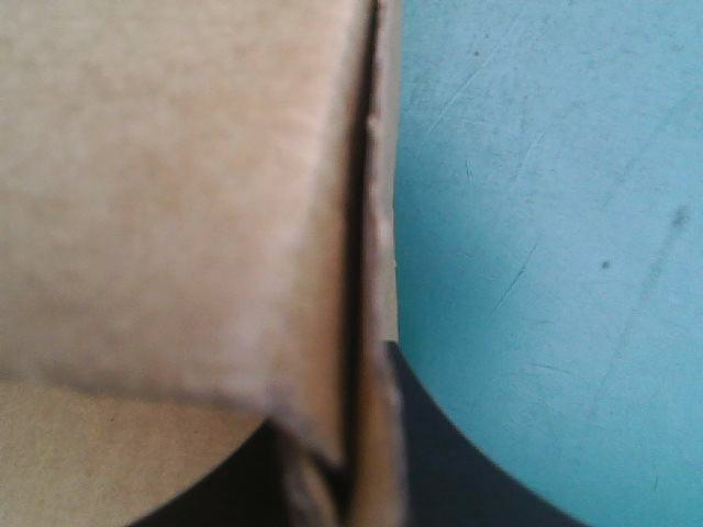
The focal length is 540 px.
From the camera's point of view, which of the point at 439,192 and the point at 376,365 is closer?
the point at 376,365

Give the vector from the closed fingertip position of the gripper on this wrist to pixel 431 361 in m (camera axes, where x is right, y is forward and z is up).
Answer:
(0.038, 0.143, -0.028)

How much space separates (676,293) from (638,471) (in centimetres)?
8.3

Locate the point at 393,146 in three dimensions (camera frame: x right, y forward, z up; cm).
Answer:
(2.1, 26.5, 4.5)

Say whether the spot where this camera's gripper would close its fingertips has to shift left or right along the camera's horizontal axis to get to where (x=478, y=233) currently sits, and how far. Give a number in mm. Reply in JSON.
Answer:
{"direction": "right", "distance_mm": 60}

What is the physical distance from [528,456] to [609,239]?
0.11 metres

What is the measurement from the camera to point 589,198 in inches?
9.87

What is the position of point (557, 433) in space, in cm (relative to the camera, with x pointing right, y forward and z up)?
(9.7, 25.6, -9.1)

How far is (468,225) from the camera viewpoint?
0.855 feet

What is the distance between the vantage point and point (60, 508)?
24.1 centimetres

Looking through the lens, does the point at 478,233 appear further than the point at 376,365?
Yes

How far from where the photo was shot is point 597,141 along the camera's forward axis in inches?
9.83

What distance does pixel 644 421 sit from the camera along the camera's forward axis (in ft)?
0.82

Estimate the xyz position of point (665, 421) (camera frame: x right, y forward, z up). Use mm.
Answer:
(142, 248, -83)

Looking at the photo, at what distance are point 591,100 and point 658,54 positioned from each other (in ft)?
0.11

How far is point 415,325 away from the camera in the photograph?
0.27m

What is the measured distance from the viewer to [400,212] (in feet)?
0.87

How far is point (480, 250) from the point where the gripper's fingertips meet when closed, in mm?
153

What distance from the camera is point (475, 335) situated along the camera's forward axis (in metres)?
0.26

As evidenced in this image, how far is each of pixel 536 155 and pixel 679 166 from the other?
0.06 m

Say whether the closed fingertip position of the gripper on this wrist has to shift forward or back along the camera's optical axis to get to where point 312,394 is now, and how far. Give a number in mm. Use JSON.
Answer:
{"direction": "back", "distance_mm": 29}

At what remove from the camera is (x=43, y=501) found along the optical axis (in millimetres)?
243

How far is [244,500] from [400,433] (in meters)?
0.03

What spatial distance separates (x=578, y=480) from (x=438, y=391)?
0.07m

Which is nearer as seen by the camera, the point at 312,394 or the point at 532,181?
the point at 312,394
